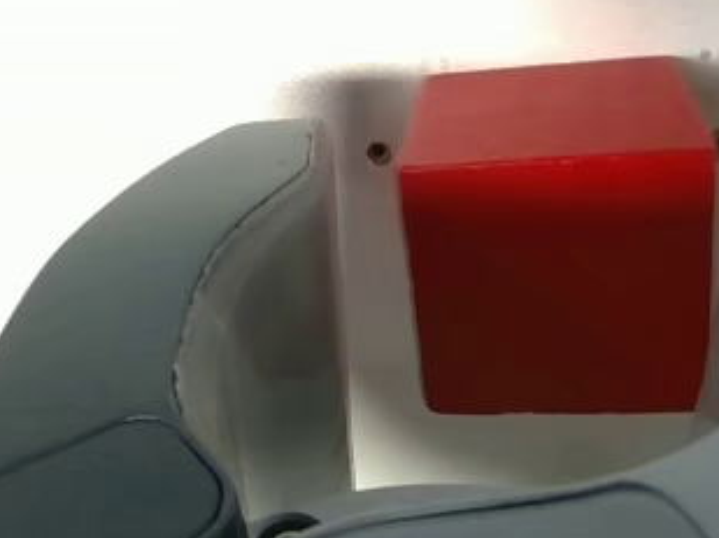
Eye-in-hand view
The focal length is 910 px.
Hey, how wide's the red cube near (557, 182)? roughly 1.5 in
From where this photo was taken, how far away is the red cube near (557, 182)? 4.5 in.
